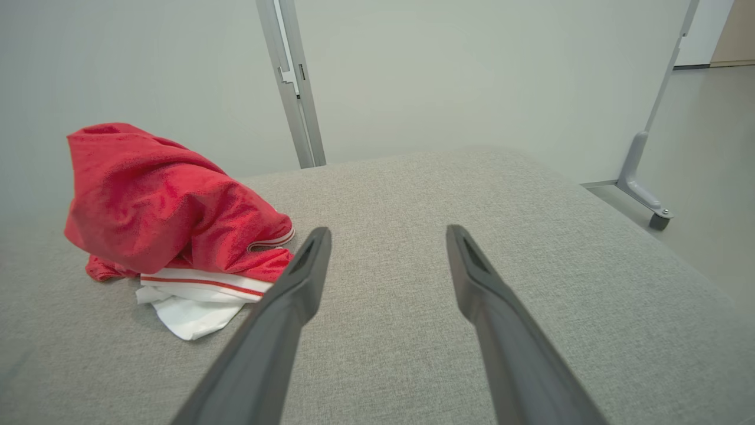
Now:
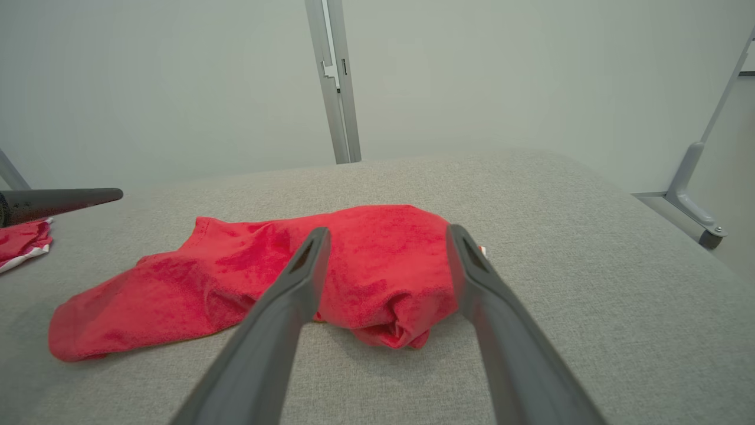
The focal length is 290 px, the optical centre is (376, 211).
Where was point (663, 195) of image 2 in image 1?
[614, 183]
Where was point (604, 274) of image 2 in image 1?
[548, 258]
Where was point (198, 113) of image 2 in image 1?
[152, 124]
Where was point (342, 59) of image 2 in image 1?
[299, 64]
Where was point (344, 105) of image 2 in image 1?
[304, 110]
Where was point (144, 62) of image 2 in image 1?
[91, 73]
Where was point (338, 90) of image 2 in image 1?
[298, 95]
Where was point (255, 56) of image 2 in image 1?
[209, 63]
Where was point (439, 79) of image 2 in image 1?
[397, 81]
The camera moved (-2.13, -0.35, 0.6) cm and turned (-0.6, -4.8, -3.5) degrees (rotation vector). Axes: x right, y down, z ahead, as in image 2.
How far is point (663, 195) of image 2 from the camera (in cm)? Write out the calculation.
Same point in image 1: (614, 183)
Lens distortion: too large to triangulate
Depth ≈ 91.8 cm
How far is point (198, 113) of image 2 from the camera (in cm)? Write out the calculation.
Same point in image 1: (152, 124)
Lens distortion: small
Without the rotation = (152, 124) rotated by (0.6, 4.8, 3.5) degrees = (193, 114)
Disparity in x = 193 - 198 = -5 px, too small to triangulate
Depth ≈ 74.4 cm
